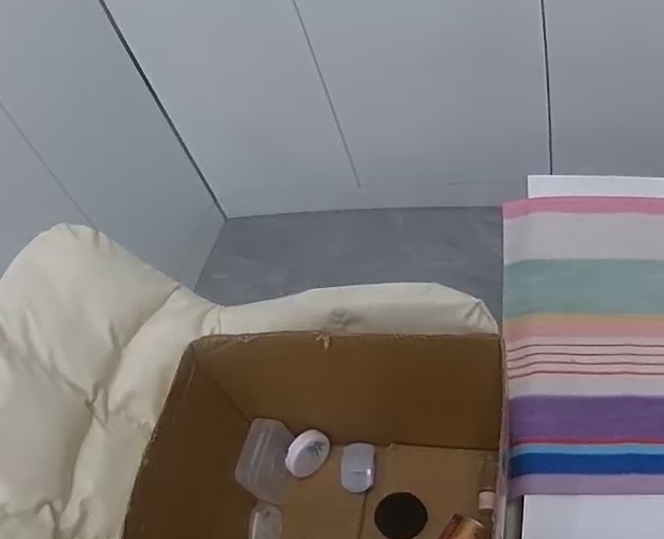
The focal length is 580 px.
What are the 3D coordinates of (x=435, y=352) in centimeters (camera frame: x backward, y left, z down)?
(-48.0, -8.6, 6.9)

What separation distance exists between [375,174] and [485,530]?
1.025 m

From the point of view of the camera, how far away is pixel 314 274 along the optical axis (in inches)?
55.93

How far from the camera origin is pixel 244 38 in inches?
46.39

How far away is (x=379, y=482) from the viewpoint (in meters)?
0.608

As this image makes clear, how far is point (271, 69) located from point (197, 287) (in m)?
0.605

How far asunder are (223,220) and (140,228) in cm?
35.9

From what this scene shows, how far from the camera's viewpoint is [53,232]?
634 millimetres

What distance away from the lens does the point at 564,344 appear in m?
0.612

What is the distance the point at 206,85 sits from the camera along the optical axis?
1.304m

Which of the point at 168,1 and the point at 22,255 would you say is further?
the point at 168,1

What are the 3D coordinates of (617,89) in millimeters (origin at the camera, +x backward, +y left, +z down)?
(-1040, -554, -387)

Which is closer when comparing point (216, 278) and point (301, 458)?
point (301, 458)

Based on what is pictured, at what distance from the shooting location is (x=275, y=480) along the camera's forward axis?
606 millimetres

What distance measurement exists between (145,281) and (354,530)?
376mm

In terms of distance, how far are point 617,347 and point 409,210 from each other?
91.4 cm

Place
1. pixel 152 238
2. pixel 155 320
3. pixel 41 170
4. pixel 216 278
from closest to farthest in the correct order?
1. pixel 155 320
2. pixel 41 170
3. pixel 152 238
4. pixel 216 278

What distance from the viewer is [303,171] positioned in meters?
1.463

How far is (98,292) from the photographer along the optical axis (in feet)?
2.076

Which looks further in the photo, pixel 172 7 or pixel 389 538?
pixel 172 7

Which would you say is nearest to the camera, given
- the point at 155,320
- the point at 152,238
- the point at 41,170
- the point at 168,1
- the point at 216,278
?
the point at 155,320

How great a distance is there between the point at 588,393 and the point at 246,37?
990 millimetres

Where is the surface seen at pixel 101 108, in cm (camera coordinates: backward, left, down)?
(-118.9, 50.6, -37.1)
